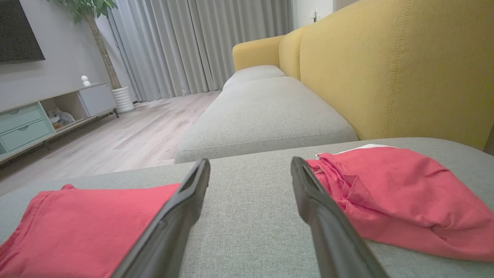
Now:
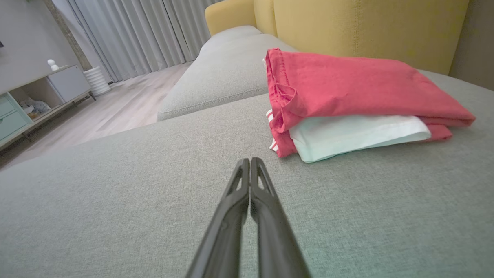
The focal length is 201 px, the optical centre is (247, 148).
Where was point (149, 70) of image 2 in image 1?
[173, 95]
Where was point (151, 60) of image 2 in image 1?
[176, 86]
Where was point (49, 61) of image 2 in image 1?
[83, 77]
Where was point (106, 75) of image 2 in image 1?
[133, 95]
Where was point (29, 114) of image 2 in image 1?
[54, 123]
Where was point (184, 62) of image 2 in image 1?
[207, 91]
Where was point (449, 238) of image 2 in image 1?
out of view
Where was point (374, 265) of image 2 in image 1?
out of view
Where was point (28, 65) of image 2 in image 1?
[63, 79]
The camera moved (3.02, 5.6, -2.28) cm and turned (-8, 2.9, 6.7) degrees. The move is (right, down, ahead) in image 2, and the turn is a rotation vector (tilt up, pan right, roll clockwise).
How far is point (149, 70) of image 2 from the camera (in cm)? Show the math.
Same point in image 1: (173, 95)
Lens distortion: small
Corrected for the turn = (173, 95) rotated by (8, -2.9, -6.7) degrees = (150, 73)
Shift in y = 73 - 70 = 3 px, too small to triangulate
Depth by eye ≈ 347.2 cm
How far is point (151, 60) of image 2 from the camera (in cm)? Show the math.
Same point in image 1: (176, 86)
Lens distortion: small
Corrected for the turn = (176, 86) rotated by (8, -2.9, -6.7) degrees = (151, 62)
Shift in y = 62 - 60 = 2 px, too small to triangulate
Depth by eye ≈ 339.1 cm
